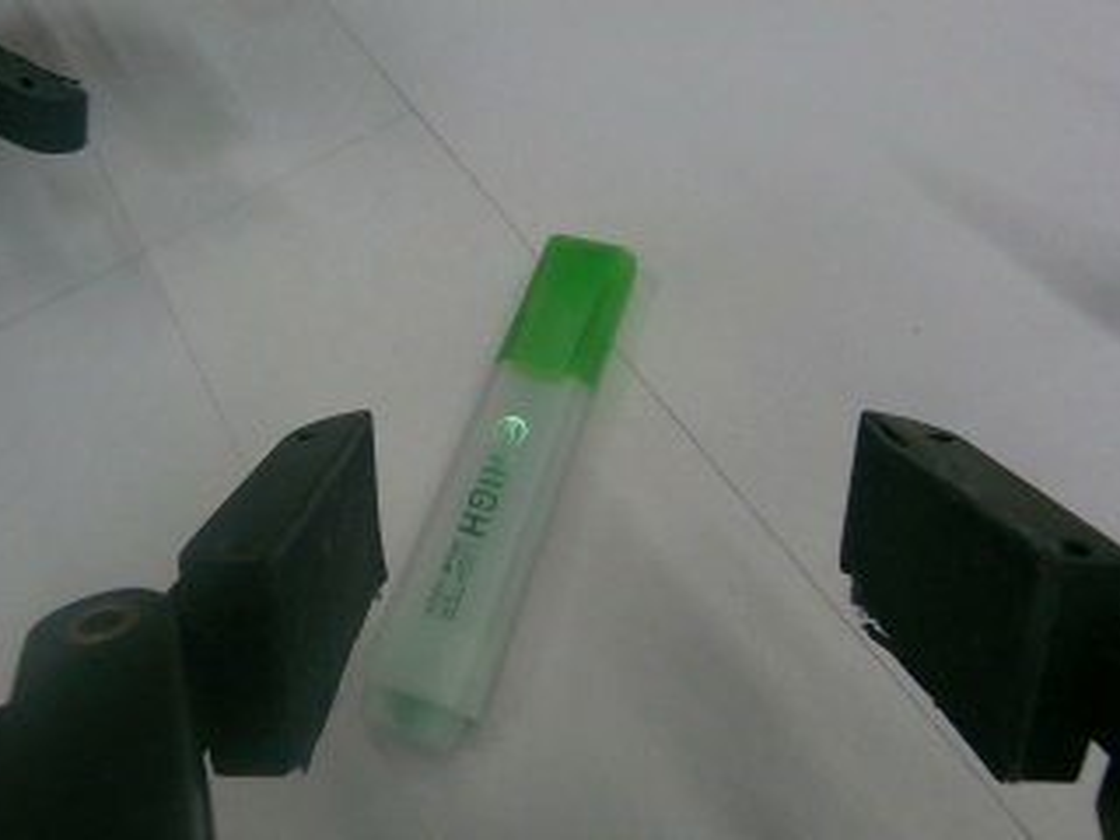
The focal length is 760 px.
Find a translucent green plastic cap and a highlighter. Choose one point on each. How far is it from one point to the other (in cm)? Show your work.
Translucent green plastic cap: pixel (558, 341), depth ≈ 17.5 cm
Highlighter: pixel (439, 645), depth ≈ 14.5 cm
Gap in the image plane ≈ 6.5 cm
Depth gap = 17.5 - 14.5 = 3.0 cm
Straight-line distance = sqrt(gap in the image plane^2 + depth gap^2) = sqrt(6.5^2 + 3.0^2) = 7.2 cm
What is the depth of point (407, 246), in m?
0.21
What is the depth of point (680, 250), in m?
0.20
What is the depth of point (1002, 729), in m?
0.07
